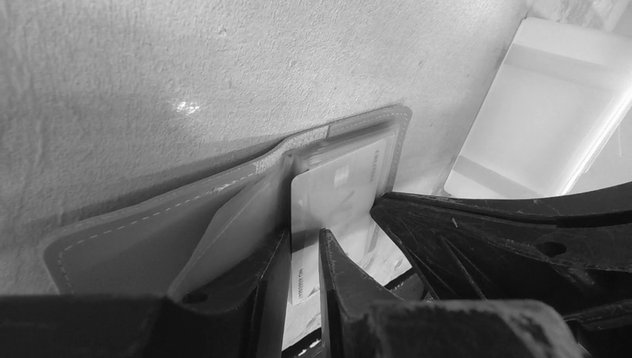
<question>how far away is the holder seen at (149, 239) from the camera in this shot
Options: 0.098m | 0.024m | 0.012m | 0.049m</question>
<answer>0.098m</answer>
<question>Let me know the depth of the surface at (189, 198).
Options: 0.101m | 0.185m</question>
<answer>0.101m</answer>
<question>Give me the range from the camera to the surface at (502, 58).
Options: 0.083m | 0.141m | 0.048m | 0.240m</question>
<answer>0.240m</answer>
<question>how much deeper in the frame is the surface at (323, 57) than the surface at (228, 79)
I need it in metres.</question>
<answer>0.022m</answer>
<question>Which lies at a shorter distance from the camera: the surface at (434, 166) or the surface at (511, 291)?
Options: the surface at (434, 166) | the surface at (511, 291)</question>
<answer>the surface at (511, 291)</answer>
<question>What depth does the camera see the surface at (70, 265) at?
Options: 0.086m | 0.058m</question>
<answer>0.086m</answer>
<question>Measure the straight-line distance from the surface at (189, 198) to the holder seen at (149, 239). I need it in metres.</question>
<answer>0.017m</answer>
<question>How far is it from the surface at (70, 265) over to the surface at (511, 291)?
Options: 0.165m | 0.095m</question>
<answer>0.165m</answer>
